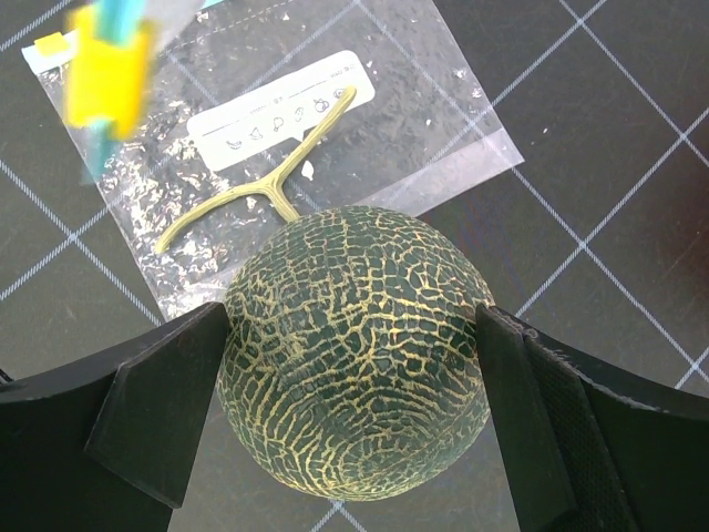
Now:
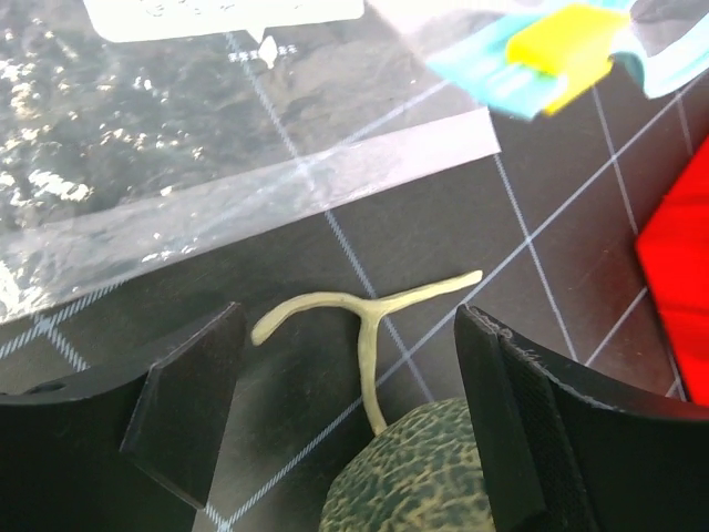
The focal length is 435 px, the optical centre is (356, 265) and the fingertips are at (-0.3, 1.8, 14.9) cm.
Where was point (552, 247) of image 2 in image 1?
[616, 245]
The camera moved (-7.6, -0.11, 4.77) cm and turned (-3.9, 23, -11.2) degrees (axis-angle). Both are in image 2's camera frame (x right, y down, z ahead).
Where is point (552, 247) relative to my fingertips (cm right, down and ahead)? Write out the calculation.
In image 1: (616, 245)
Lens distortion: small
With the camera's turn undone = (616, 245) rotated by (3.9, -23, 11.2) degrees = (419, 248)
Parallax in x = 419 - 552 = -133 px
Pixels from centre = 419 - 356 = 63 px
Depth = (focal length * move right - pixels from centre * move ahead) / parallax = (435 * (-7.6) - 63 * 4.77) / (-133) = (-3306 - 300.51) / (-133) = -3606.51 / (-133) = 27.1 cm
Right of the camera = (x - centre x) * depth / focal length = (552 - 356) * 27.1 / 435 = 12.2 cm
Down from the camera = (y - centre y) * depth / focal length = (247 - 265) * 27.1 / 435 = -1.1 cm
Offset = (right, down, depth) - fingertips = (12.2, -1.1, 27.1) - (-0.3, 1.8, 14.9) = (12.5, -2.9, 12.2) cm
Between the fingers? no
